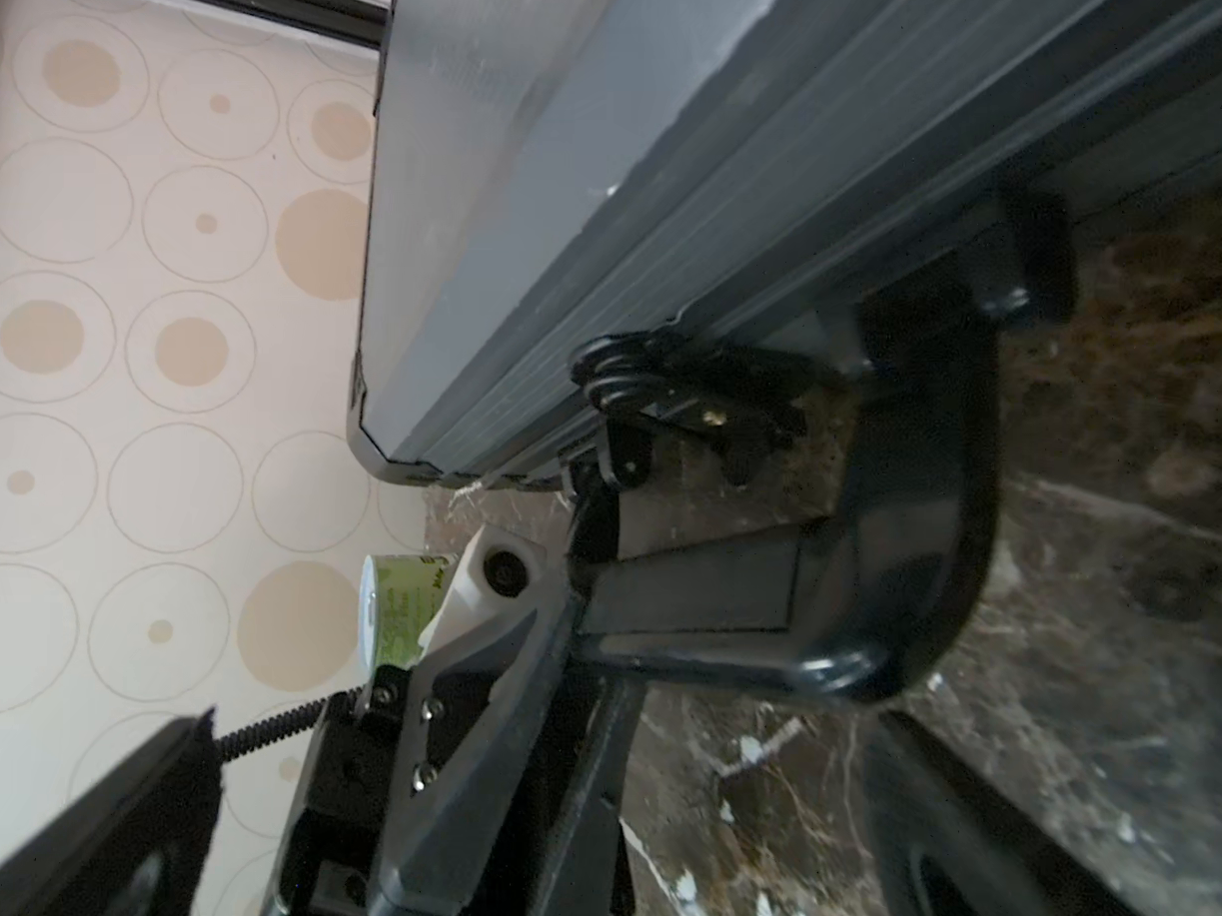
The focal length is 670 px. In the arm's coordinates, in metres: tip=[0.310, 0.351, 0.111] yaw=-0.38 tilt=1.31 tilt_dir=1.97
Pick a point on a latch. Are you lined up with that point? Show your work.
Latch: at (631, 383)
Spot straight below the gripper: (1021, 711)
Error right in the picture ≈ -0.015 m
Error up in the picture ≈ 0.057 m
Picture right, in the arm's axes = (cos(yaw), sin(yaw)) = (cos(-0.38), sin(-0.38)) = (0.929, -0.371)
Picture up, in the arm's axes = (-sin(yaw), cos(yaw)) = (0.371, 0.929)
Move = error right × picture right + error up × picture up = -0.015 × (0.929, -0.371) + 0.057 × (0.371, 0.929) = (0.007, 0.059) m
Target = tip + move = (0.310, 0.351) + (0.007, 0.059) = (0.317, 0.410) m
Length of the move = √(0.007² + 0.059²) = 0.059 m
Lined up (within 0.02 m)? 0.059 ≥ 0.02, so no
